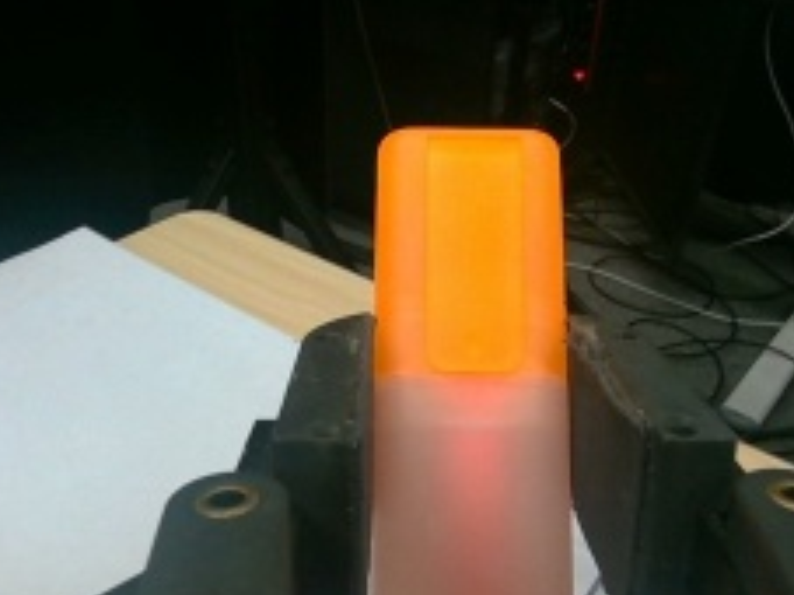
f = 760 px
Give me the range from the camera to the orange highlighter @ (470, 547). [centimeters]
roughly 8.6 cm
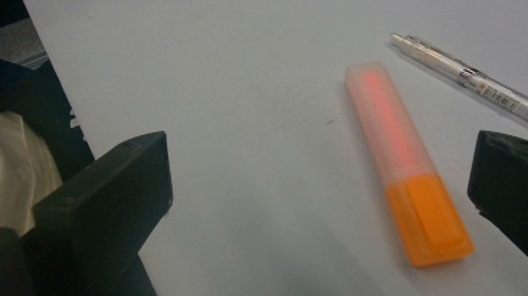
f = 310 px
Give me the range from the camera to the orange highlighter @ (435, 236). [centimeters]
roughly 13.2 cm
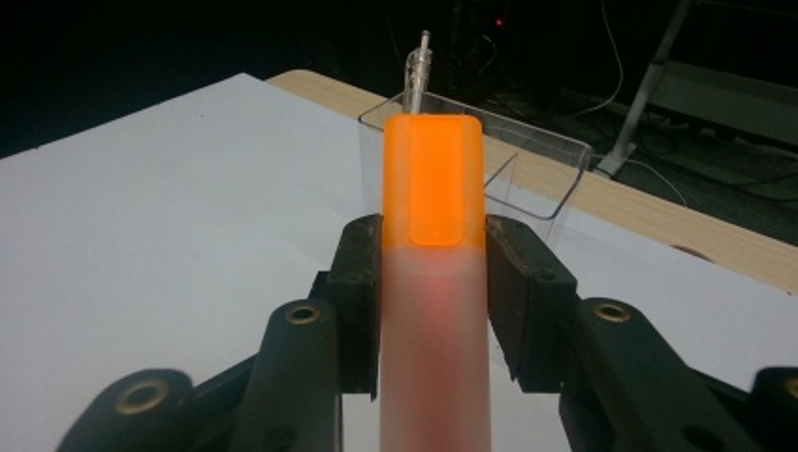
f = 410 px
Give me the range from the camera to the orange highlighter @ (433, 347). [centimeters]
roughly 8.4 cm
